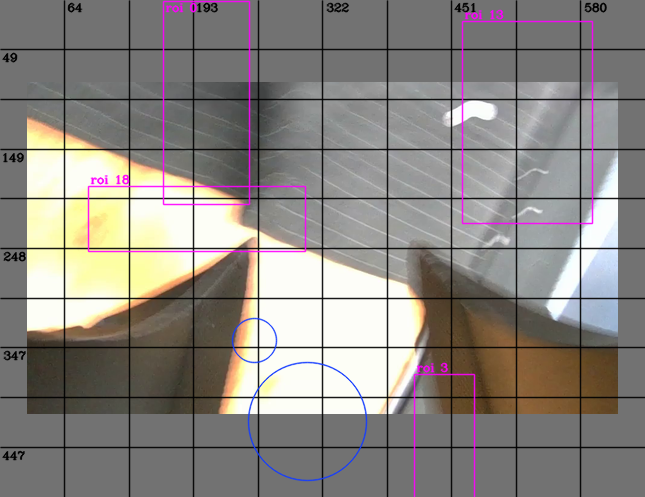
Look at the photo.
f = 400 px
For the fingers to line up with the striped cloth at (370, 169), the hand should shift 2.6 cm right.
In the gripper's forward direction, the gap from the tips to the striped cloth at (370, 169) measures 12.6 cm.
